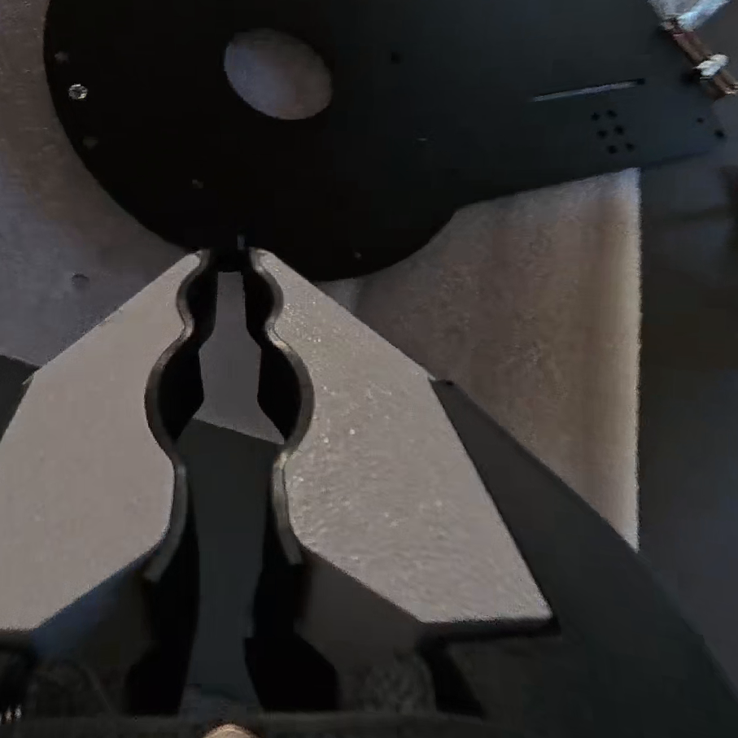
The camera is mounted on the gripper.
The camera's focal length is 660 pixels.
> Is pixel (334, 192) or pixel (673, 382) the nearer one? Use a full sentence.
Of pixel (334, 192) and pixel (673, 382), the camera is closer to pixel (334, 192).
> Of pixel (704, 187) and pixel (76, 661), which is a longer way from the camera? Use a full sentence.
Looking at pixel (704, 187) and pixel (76, 661), the one further back is pixel (704, 187).
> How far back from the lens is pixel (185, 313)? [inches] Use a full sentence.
In this image, the depth of pixel (185, 313) is roughly 4 inches.
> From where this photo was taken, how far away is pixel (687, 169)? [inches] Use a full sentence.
The image puts pixel (687, 169) at a depth of 12 inches.
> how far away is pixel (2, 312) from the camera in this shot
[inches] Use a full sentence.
The image puts pixel (2, 312) at a depth of 7 inches.
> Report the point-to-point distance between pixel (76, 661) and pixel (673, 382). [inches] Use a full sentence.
From pixel (76, 661) to pixel (673, 382) it is 10 inches.
